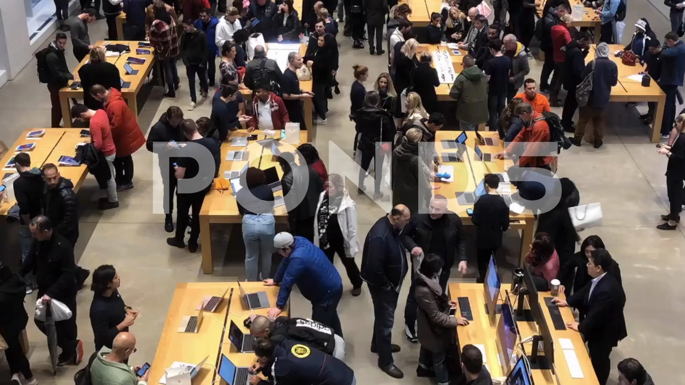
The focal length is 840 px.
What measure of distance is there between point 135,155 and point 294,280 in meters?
5.15

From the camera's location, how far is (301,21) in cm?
1405

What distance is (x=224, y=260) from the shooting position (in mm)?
9162

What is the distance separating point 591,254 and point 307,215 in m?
2.77

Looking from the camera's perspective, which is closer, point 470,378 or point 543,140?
point 470,378

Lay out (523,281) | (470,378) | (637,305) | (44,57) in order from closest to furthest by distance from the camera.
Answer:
(470,378), (523,281), (637,305), (44,57)

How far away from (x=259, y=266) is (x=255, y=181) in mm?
929

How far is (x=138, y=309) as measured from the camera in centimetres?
828

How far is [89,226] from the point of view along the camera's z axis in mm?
9692

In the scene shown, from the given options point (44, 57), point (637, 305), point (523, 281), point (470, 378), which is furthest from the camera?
point (44, 57)

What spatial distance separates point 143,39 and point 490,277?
9025 mm

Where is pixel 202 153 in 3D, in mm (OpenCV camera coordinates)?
(-1462, -405, 8833)

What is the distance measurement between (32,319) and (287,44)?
612 cm

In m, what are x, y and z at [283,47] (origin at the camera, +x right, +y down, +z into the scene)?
(-0.88, -2.17, 12.54)

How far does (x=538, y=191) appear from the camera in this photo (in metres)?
8.21

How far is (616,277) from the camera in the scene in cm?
664

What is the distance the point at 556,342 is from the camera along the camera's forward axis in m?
6.66

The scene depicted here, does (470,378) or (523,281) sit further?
(523,281)

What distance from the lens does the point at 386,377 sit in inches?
293

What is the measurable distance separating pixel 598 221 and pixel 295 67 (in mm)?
4814

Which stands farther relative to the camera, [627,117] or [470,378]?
[627,117]

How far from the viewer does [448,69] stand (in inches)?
468

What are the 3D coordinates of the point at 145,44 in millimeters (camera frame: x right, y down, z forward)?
(-2988, -2241, 12789)
